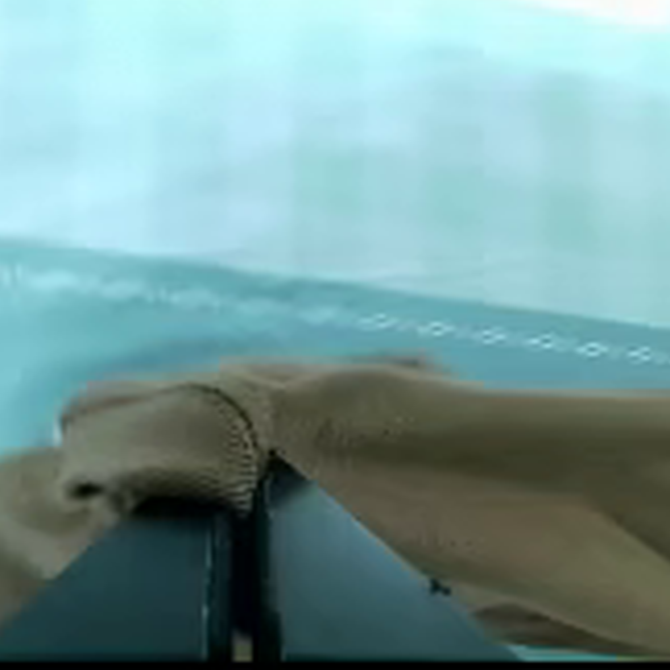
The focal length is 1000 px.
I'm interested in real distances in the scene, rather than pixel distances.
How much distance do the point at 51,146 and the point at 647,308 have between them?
36.5 centimetres

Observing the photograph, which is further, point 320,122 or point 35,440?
point 320,122

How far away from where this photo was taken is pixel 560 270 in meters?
0.600

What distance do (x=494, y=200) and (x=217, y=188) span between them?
0.560ft

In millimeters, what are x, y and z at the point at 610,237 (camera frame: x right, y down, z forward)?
(167, -59, 621)

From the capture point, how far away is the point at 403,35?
59.2 centimetres

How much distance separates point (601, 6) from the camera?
662mm

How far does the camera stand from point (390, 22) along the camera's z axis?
591mm

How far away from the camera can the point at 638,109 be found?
0.655m

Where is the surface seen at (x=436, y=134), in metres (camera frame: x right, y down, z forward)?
(0.059, -0.117, 0.584)

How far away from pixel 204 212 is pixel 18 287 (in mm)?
105

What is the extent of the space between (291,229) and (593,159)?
0.703ft

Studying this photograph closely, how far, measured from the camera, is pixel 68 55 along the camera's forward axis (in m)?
0.501

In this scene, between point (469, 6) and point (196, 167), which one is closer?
point (196, 167)

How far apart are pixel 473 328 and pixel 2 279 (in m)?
0.258

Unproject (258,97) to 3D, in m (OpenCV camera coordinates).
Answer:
(-0.042, -0.130, 0.541)

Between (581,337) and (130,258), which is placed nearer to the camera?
(130,258)

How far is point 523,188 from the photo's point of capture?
0.601m

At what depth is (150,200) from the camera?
19.68 inches

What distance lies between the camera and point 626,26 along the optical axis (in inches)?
26.25

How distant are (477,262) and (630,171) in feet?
0.448
